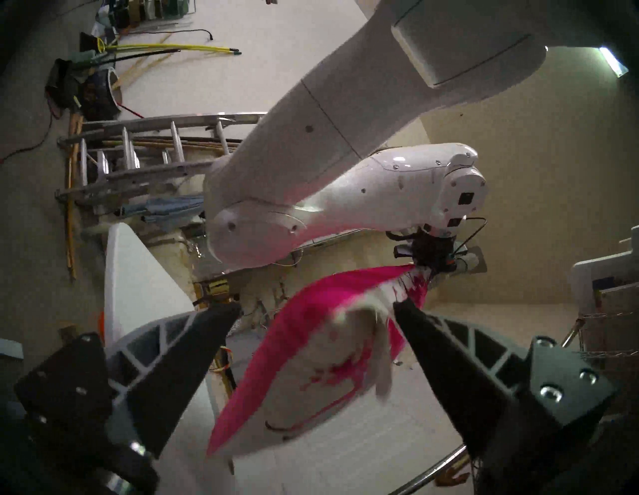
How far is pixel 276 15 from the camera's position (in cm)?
224.7

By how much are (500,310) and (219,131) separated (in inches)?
113.09

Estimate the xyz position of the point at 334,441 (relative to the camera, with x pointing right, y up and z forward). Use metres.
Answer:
(0.106, -1.167, 1.263)

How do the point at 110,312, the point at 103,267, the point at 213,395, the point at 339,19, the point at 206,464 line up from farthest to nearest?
the point at 339,19, the point at 103,267, the point at 213,395, the point at 206,464, the point at 110,312

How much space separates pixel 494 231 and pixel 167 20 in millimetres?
3753

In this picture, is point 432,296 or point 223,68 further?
point 432,296

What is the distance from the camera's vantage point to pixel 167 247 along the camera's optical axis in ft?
5.551

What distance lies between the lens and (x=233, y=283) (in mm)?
2122

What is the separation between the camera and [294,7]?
2.342 m

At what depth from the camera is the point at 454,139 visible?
7.103 feet

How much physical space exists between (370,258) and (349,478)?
2213mm

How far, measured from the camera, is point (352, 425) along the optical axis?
1.368 meters

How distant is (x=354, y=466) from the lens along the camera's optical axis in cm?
101.9

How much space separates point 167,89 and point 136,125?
68.9 cm

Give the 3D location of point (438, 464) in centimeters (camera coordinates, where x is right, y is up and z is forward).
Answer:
(25.1, -45.6, 39.6)

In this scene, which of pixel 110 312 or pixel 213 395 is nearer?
pixel 110 312

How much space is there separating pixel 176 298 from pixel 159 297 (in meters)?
0.128

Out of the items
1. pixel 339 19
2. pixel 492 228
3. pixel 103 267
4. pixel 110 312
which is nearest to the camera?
pixel 110 312

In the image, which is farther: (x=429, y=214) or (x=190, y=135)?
(x=190, y=135)

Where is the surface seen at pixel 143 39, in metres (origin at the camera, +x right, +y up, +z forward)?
(-1.585, 1.860, 1.723)

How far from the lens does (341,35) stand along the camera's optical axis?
8.109ft

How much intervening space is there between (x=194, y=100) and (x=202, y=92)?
0.116 m

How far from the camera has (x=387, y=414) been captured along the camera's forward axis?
1.373 metres
